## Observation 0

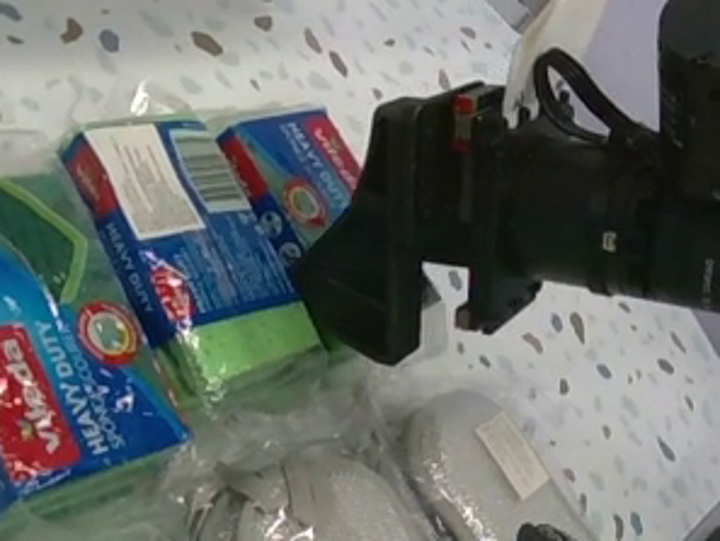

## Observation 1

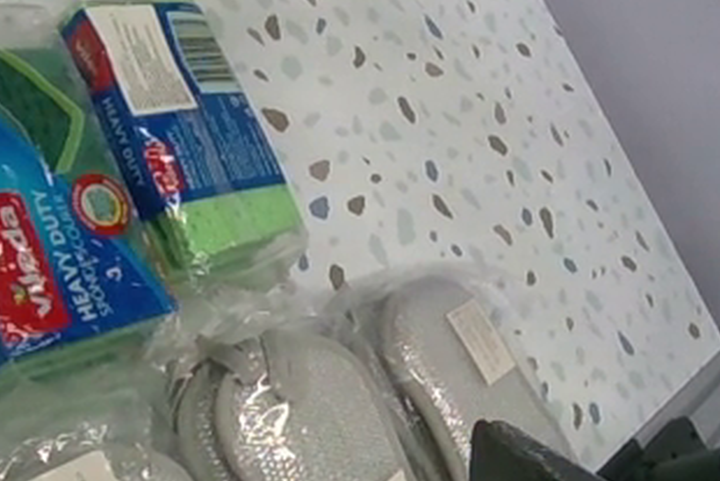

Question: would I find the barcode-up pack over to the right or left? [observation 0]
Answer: Left

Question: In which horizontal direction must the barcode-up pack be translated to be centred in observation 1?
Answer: Right

